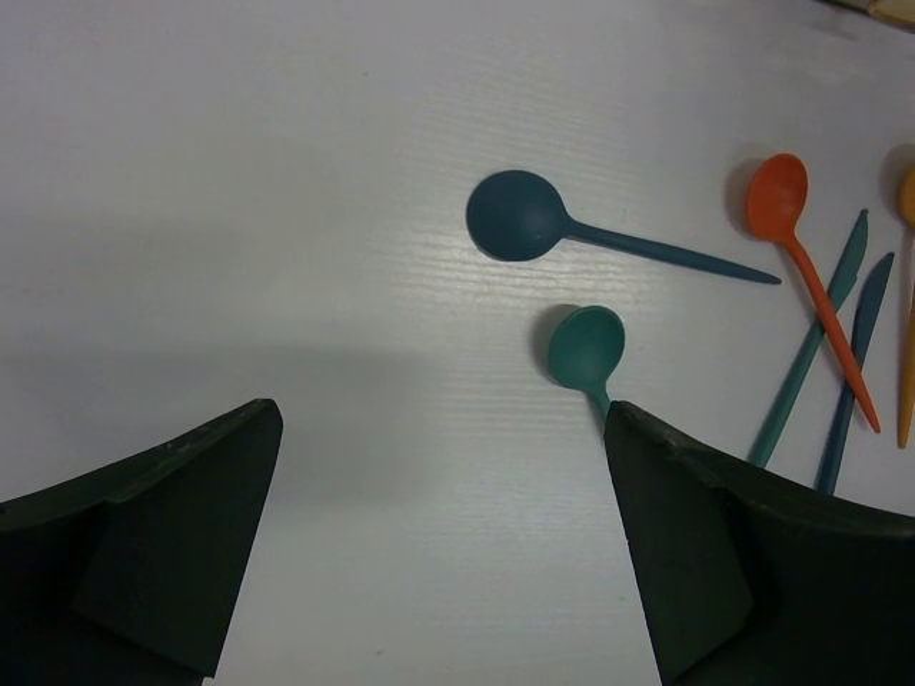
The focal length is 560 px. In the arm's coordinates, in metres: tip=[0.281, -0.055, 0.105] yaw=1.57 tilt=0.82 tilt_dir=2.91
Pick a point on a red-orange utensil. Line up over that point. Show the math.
Red-orange utensil: at (777, 196)
Where the gripper would land: (394, 365)
Offset right in the image ≈ 0.194 m
Offset up in the image ≈ 0.080 m
Image right, in the arm's axes = (cos(yaw), sin(yaw)) = (cos(1.57), sin(1.57)) = (0.001, 1.000)
Image up, in the arm's axes = (-sin(yaw), cos(yaw)) = (-1.000, 0.001)
Move = offset right × image right + offset up × image up = 0.194 × (0.001, 1.000) + 0.080 × (-1.000, 0.001) = (-0.080, 0.194) m
Target = tip + move = (0.281, -0.055) + (-0.080, 0.194) = (0.201, 0.139) m
Distance to move = √((-0.080)² + 0.194²) = 0.210 m
Lined up before moving (within 0.02 m)? 0.210 ≥ 0.02, so no
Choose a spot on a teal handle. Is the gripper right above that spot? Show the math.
Teal handle: at (626, 243)
Where the gripper would land: (394, 365)
Offset right in the image ≈ 0.113 m
Offset up in the image ≈ 0.056 m
Image right, in the arm's axes = (cos(yaw), sin(yaw)) = (cos(1.57), sin(1.57)) = (0.001, 1.000)
Image up, in the arm's axes = (-sin(yaw), cos(yaw)) = (-1.000, 0.001)
Move = offset right × image right + offset up × image up = 0.113 × (0.001, 1.000) + 0.056 × (-1.000, 0.001) = (-0.056, 0.113) m
Target = tip + move = (0.281, -0.055) + (-0.056, 0.113) = (0.225, 0.058) m
Distance to move = √((-0.056)² + 0.113²) = 0.126 m
Lined up (within 0.02 m)? 0.126 ≥ 0.02, so no
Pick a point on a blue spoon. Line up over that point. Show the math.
Blue spoon: at (519, 217)
Where the gripper would land: (394, 365)
Offset right in the image ≈ 0.056 m
Offset up in the image ≈ 0.066 m
Image right, in the arm's axes = (cos(yaw), sin(yaw)) = (cos(1.57), sin(1.57)) = (0.001, 1.000)
Image up, in the arm's axes = (-sin(yaw), cos(yaw)) = (-1.000, 0.001)
Move = offset right × image right + offset up × image up = 0.056 × (0.001, 1.000) + 0.066 × (-1.000, 0.001) = (-0.066, 0.056) m
Target = tip + move = (0.281, -0.055) + (-0.066, 0.056) = (0.215, 0.001) m
Distance to move = √((-0.066)² + 0.056²) = 0.087 m
Lined up before moving (within 0.02 m)? 0.087 ≥ 0.02, so no
